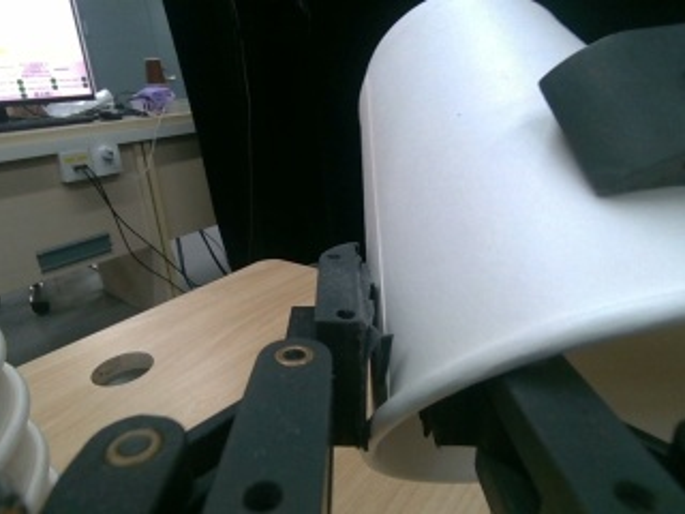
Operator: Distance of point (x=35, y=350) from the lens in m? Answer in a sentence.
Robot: I'd estimate 1.54 metres.
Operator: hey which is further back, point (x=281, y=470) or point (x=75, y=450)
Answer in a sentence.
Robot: It would be point (x=75, y=450).
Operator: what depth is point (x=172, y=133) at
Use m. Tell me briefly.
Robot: Maybe 1.48 metres.
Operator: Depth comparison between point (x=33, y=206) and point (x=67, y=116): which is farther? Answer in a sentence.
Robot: Point (x=67, y=116) sits farther back.
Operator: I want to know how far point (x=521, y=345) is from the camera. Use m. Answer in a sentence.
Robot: I'd estimate 0.06 metres.
